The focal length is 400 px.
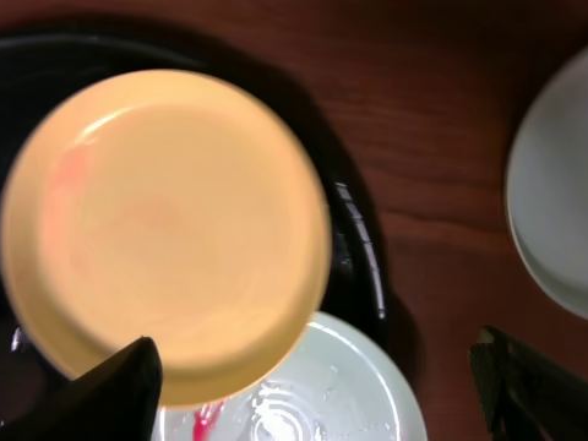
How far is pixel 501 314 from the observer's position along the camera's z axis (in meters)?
0.27

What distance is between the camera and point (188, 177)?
9.65 inches

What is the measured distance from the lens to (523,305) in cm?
27.4

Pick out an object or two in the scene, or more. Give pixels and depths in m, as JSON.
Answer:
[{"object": "yellow plate", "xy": [164, 221], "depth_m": 0.249}, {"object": "mint plate", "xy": [322, 392], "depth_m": 0.270}]

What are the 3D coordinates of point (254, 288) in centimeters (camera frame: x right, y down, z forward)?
(-2.5, 4.3, 25.2)

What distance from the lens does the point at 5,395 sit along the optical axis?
0.864 feet

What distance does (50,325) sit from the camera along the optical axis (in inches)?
9.50

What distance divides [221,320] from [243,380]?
1.54 inches

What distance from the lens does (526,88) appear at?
253 millimetres

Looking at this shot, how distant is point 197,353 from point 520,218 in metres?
0.23

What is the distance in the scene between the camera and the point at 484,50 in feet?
0.82

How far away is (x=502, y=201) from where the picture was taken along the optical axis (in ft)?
0.86

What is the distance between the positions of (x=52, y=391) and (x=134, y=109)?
191 millimetres

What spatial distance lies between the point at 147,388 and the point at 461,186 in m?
0.23

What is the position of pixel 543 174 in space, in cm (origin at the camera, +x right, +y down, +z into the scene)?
(16.7, -3.1, 25.9)
